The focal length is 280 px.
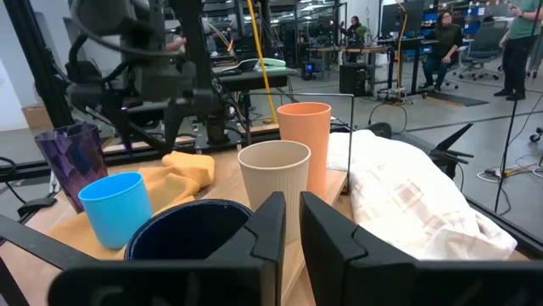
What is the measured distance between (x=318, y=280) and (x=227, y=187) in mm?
377

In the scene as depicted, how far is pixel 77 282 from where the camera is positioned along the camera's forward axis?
35mm

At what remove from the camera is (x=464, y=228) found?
0.324 meters

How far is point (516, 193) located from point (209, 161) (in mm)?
2487

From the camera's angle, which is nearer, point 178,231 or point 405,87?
point 178,231

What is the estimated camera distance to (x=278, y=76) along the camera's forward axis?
1128 mm

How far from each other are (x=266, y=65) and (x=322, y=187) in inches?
33.74

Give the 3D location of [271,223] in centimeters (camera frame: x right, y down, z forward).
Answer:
(0.0, 1.9, 7.6)

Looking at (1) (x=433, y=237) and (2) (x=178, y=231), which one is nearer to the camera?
(2) (x=178, y=231)

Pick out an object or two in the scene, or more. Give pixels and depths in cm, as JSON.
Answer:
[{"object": "table", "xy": [53, 218], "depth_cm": 50.9}]

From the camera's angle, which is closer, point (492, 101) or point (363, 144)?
point (363, 144)

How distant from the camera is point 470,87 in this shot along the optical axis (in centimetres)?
453.0

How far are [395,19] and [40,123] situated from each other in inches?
201.26

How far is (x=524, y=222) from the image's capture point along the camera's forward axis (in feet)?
5.729

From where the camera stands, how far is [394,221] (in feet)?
1.246

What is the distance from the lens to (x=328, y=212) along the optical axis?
8.5 cm

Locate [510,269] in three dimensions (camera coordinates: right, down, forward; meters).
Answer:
(0.031, 0.015, 0.035)

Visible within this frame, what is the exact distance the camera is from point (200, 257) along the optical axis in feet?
0.895
